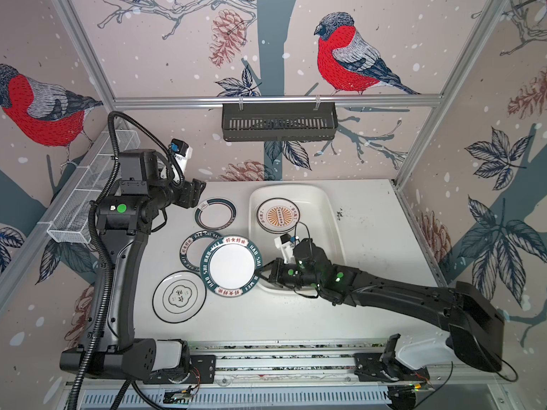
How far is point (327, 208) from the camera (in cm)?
103.4
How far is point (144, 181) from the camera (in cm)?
47.1
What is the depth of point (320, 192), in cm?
109.3
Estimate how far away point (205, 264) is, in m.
0.754
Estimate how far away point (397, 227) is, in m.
1.079
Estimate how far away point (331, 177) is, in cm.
125.5
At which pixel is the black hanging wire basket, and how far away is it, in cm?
(242, 122), 95.8 cm
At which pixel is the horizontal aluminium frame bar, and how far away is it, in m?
(165, 103), 0.901 m
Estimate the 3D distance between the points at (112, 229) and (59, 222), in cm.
37.2
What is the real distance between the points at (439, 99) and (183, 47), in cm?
91.0
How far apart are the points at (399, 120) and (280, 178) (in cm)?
55.4
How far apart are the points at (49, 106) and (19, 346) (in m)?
0.606
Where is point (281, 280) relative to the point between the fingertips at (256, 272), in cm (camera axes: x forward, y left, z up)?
-8.0, -6.8, 0.0
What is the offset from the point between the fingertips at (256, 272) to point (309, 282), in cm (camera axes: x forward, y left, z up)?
-11.1, -13.5, 0.4
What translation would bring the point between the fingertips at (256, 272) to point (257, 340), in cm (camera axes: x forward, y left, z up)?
6.0, -0.2, -23.0
